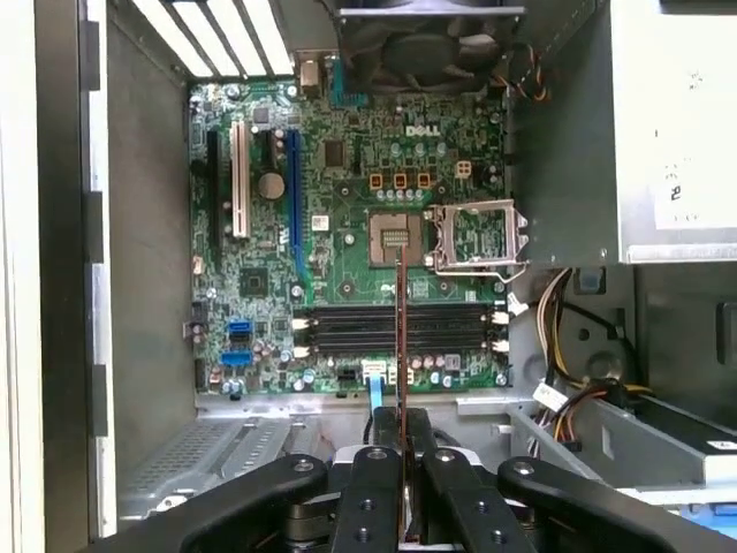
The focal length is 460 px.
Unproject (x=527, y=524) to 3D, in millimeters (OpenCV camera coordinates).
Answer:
(36, 55, 102)

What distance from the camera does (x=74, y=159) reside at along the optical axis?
0.641 ft

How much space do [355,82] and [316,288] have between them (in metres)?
0.151

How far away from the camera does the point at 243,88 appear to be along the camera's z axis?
353 millimetres

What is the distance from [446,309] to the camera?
13.77 inches

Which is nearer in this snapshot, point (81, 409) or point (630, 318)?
point (81, 409)

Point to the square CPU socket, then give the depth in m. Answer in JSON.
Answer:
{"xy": [392, 230], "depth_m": 0.353}

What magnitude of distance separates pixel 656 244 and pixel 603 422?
5.69 inches

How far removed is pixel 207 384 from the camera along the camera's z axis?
35.2 cm

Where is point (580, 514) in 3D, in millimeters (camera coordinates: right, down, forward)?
(43, 47, 92)

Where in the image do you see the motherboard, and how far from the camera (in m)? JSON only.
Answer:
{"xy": [259, 278], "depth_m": 0.353}

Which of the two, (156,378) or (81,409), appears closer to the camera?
(81,409)

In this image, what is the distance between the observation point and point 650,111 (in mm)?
213

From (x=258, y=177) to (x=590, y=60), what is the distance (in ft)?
0.771

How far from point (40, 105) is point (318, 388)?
0.249 meters

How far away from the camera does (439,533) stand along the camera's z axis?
10.3cm

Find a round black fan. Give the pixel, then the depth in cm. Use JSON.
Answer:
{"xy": [420, 47], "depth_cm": 24.8}

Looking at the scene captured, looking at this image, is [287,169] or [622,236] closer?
[622,236]

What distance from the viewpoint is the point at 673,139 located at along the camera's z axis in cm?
21.3

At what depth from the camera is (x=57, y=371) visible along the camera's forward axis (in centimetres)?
19.5
